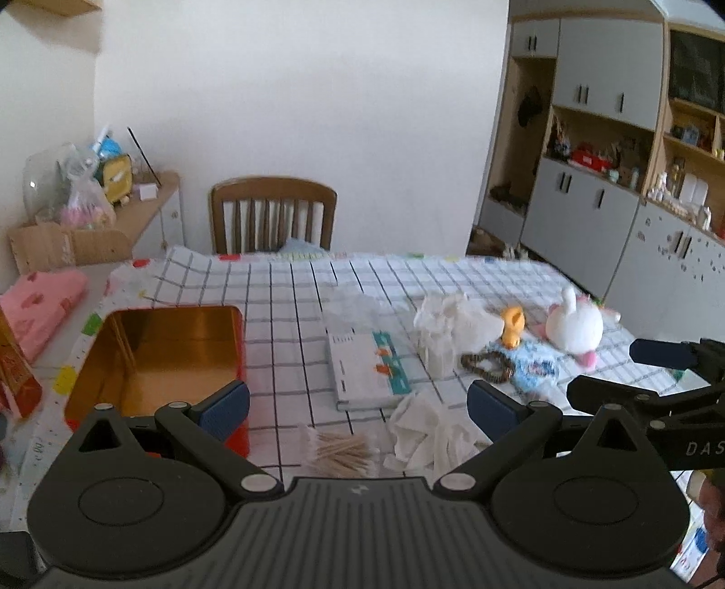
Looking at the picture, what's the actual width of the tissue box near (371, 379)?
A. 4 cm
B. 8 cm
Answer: B
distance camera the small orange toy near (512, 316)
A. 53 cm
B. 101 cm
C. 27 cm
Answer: A
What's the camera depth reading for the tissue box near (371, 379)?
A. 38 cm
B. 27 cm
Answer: A
